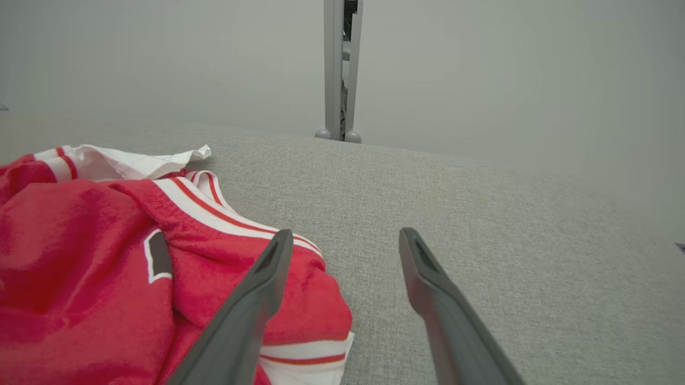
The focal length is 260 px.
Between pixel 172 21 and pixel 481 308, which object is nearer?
pixel 481 308

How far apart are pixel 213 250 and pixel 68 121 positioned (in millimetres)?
405

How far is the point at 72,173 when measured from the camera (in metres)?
0.153

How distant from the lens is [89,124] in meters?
0.342

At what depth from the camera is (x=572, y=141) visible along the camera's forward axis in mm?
545

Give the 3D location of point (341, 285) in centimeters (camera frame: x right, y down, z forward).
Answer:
(0.0, 4.8, 17.5)

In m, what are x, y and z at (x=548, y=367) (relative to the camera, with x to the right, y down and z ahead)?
(0.122, 0.090, 0.149)

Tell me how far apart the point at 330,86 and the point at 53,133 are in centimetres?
45.1

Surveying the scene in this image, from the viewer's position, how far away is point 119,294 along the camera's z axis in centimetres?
11.1

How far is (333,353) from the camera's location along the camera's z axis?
0.124 m

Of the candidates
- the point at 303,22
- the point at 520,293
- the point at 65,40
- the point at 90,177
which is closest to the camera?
the point at 90,177

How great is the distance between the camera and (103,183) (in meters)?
0.130

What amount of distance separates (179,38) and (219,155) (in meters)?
0.432

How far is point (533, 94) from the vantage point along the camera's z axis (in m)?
0.501

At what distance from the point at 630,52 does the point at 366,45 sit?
46.0 cm

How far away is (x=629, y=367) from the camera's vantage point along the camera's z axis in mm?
152

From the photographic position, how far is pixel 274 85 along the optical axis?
1.880ft

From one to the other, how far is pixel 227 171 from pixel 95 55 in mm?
630

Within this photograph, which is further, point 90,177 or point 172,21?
point 172,21

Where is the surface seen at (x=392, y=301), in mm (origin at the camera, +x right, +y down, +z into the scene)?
(33, 57, 171)

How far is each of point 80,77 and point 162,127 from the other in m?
0.532

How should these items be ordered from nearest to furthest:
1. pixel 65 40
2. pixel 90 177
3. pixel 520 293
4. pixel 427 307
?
pixel 427 307
pixel 90 177
pixel 520 293
pixel 65 40

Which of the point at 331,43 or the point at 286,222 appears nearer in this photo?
the point at 286,222
